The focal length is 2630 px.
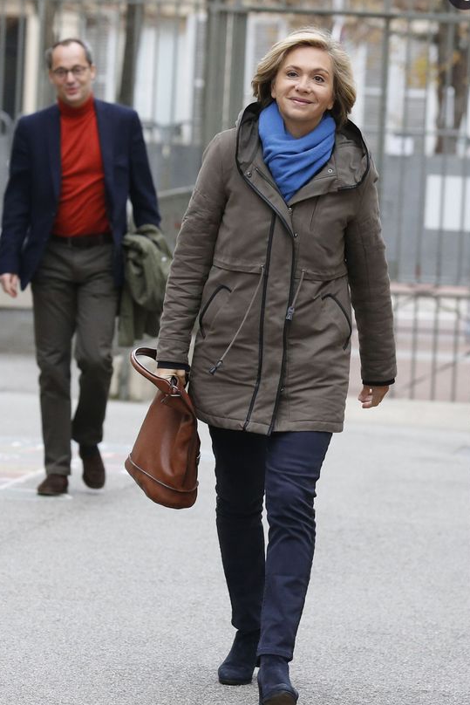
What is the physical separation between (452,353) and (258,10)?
10.6m

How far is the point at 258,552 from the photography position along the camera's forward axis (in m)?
7.64

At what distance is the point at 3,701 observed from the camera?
720cm

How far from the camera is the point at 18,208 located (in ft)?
40.0

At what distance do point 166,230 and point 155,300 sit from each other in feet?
24.3

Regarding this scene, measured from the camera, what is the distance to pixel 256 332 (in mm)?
7296

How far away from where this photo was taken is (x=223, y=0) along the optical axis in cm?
2020

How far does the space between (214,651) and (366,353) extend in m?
1.23

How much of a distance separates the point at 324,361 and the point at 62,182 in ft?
16.4

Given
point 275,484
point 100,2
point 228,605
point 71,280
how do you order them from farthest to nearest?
point 100,2
point 71,280
point 228,605
point 275,484

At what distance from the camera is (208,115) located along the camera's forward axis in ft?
63.6

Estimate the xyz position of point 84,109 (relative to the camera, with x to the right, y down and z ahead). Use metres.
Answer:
(-0.70, -1.13, 12.27)

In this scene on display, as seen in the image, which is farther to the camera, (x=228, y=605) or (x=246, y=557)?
(x=228, y=605)

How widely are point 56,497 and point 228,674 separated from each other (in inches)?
199

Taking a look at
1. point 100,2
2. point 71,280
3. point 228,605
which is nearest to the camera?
point 228,605

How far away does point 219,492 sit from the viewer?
764 cm

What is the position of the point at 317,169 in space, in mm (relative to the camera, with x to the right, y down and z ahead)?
(230, -507, 7296)

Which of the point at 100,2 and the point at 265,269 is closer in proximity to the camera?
the point at 265,269

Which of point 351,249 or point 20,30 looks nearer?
point 351,249

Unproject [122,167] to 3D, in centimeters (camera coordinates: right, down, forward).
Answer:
(-53, -86, 1229)

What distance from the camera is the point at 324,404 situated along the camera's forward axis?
7.29m

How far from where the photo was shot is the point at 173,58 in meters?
20.2

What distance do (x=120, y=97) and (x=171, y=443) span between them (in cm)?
1750
